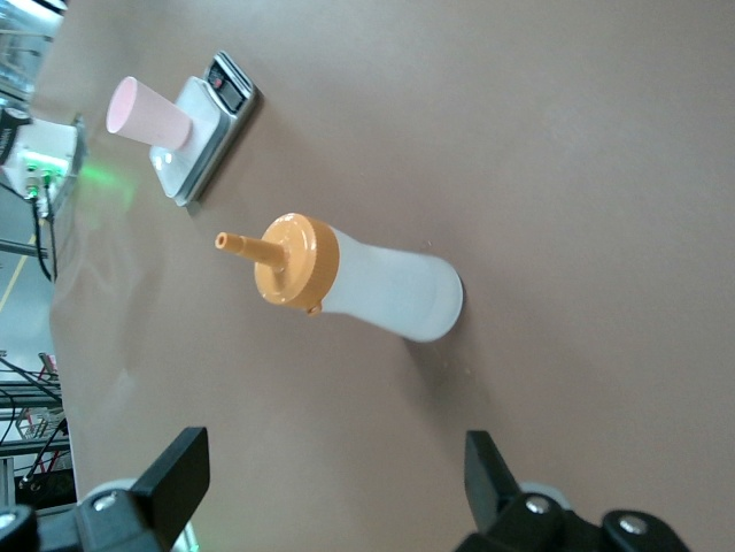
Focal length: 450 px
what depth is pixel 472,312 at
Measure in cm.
Around 34 centimetres.

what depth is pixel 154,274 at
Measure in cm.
Around 68 centimetres.

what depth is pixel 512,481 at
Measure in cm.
Around 12 centimetres.

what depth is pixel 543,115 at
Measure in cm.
Around 34 centimetres.

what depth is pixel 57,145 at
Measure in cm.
Around 103 centimetres.

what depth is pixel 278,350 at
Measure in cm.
Around 47 centimetres.

